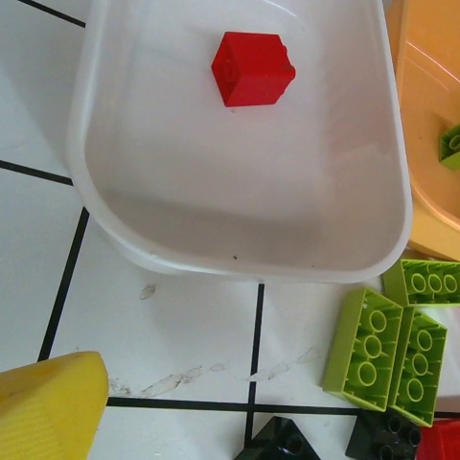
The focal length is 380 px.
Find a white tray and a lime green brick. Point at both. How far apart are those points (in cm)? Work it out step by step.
White tray: pixel (289, 189), depth ≈ 24.8 cm
Lime green brick: pixel (361, 356), depth ≈ 21.9 cm
Offset across the image ≈ 10.9 cm
Depth offset = 24.8 - 21.9 = 2.9 cm
Distance = √(offset across the image² + depth offset²) = √(10.9² + 2.9²) = 11.3 cm
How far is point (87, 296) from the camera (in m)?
0.18
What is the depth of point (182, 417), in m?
0.18
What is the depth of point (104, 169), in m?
0.20
